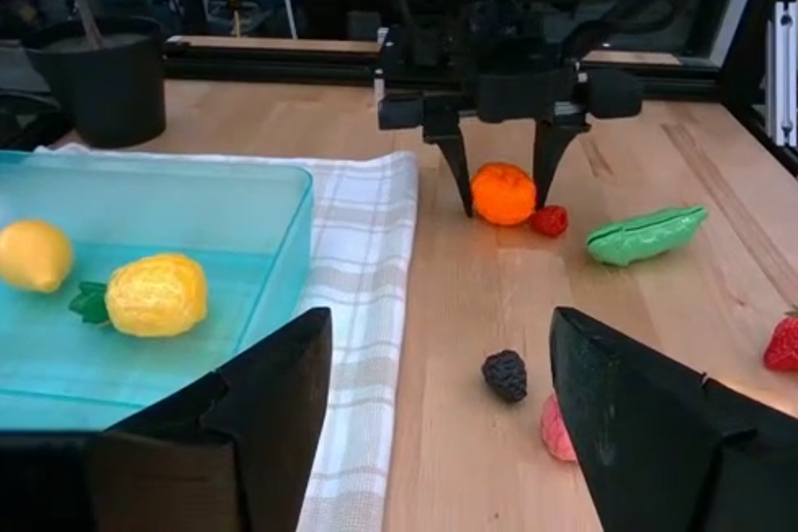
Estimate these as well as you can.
> the bumpy yellow fruit at (157, 293), width
A: 5.2 cm
B: 10.9 cm
C: 2.5 cm
A
> What distance separates the lemon at (31, 254) from the bumpy yellow fruit at (157, 293)?
A: 10.0 cm
B: 17.3 cm
A
